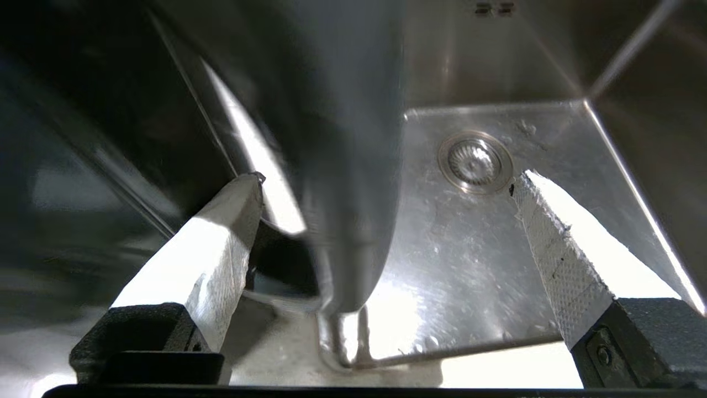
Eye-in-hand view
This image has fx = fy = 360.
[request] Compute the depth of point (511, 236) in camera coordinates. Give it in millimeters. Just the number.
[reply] 508
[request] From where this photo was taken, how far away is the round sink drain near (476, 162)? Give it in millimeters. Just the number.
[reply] 561
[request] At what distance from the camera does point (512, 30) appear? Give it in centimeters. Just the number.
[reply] 48.9
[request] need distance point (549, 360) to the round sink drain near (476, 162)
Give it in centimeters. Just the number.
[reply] 38.2
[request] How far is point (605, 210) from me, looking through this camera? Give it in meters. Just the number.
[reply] 0.537
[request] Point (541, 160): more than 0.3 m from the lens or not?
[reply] Yes
